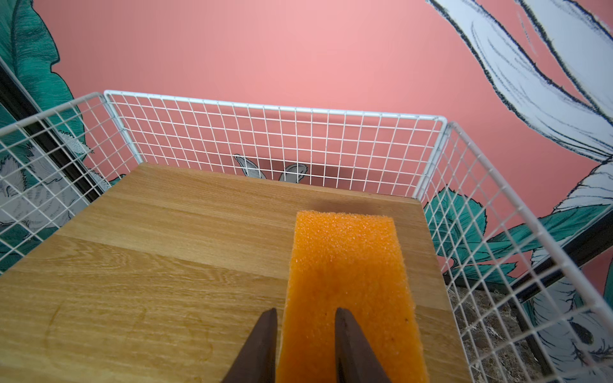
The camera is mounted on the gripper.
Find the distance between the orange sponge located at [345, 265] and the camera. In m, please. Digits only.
0.122
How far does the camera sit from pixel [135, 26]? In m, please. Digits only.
0.351
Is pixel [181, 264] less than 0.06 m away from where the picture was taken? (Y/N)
N
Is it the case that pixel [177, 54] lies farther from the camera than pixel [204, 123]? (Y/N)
N
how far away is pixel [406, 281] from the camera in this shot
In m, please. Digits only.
0.116
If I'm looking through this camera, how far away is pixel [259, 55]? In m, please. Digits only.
0.351
